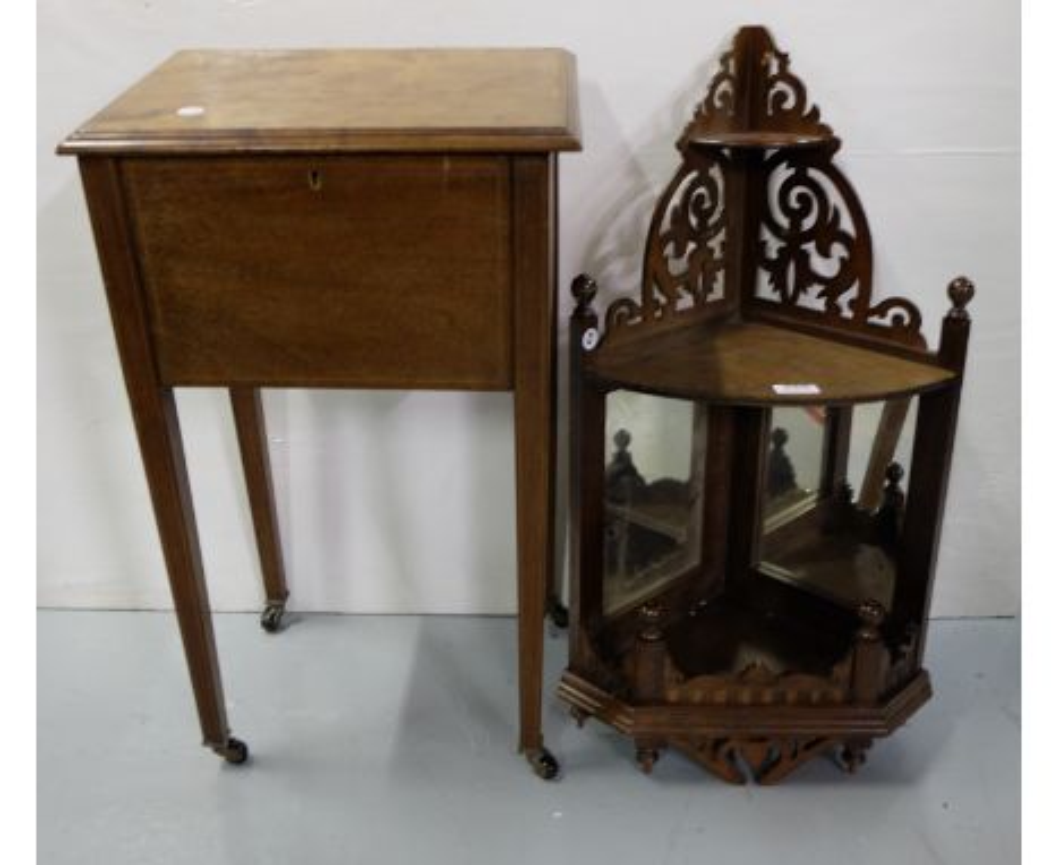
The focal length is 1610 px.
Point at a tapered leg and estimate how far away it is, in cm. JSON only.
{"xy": [535, 433], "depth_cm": 154.6}
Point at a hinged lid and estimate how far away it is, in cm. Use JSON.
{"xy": [340, 103], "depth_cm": 149.7}
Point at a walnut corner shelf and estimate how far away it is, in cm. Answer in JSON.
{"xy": [757, 456], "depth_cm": 180.6}
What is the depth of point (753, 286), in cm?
176.4
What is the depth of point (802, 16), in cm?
170.7
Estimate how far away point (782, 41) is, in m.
1.717
